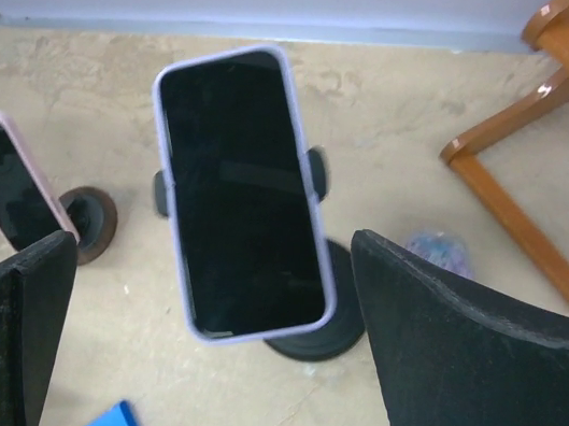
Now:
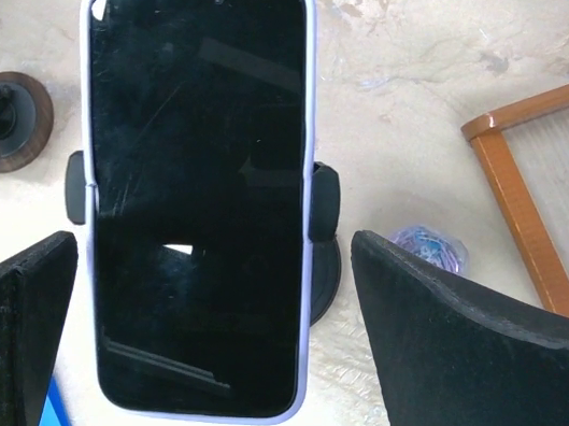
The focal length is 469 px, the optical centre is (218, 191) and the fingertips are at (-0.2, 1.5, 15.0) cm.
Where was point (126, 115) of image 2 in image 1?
[187, 141]
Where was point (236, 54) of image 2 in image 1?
[246, 93]
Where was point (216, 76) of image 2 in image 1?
[238, 106]
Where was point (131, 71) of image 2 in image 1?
[187, 115]
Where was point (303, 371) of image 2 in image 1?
[330, 297]
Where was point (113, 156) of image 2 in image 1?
[182, 171]
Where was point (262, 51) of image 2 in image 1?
[262, 87]
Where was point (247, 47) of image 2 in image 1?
[253, 89]
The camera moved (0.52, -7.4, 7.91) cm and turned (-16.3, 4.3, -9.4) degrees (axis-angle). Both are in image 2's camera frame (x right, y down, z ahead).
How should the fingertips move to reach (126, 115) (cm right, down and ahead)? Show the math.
In image 1: (187, 141)
Lens distortion: small
Corrected for the turn = (187, 141) rotated by (16.3, -4.3, 9.4) degrees = (169, -11)
Shift in y = -11 - 115 = -126 px
Pixels from centre = -11 - 191 = -202 px
Depth = (focal length * move down - pixels from centre * move ahead) / shift = (469 * (-7.4) - (-202) * 7.91) / (-126) = (-3470.6 - (-1597.82)) / (-126) = -1872.78 / (-126) = 14.9 cm
Right of the camera = (x - centre x) * depth / focal length = (126 - 218) * 14.9 / 469 = -2.9 cm
Down from the camera = (y - centre y) * depth / focal length = (115 - 191) * 14.9 / 469 = -2.4 cm
Offset = (right, down, depth) - fingertips = (-2.9, -2.4, 14.9) - (-0.2, 1.5, 15.0) = (-2.7, -3.9, -0.1) cm
Between the fingers? no
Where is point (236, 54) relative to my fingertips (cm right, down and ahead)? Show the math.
In image 1: (246, 93)
Lens distortion: small
Corrected for the turn = (246, 93) rotated by (16.3, -4.3, 9.4) degrees = (241, -54)
Shift in y = -54 - 54 = -108 px
Pixels from centre = -54 - 191 = -245 px
Depth = (focal length * move down - pixels from centre * move ahead) / shift = (469 * (-7.4) - (-245) * 7.91) / (-108) = (-3470.6 - (-1937.95)) / (-108) = -1532.65 / (-108) = 14.2 cm
Right of the camera = (x - centre x) * depth / focal length = (236 - 218) * 14.2 / 469 = 0.5 cm
Down from the camera = (y - centre y) * depth / focal length = (54 - 191) * 14.2 / 469 = -4.1 cm
Offset = (right, down, depth) - fingertips = (0.5, -4.1, 14.2) - (-0.2, 1.5, 15.0) = (0.7, -5.6, -0.8) cm
Between the fingers? no
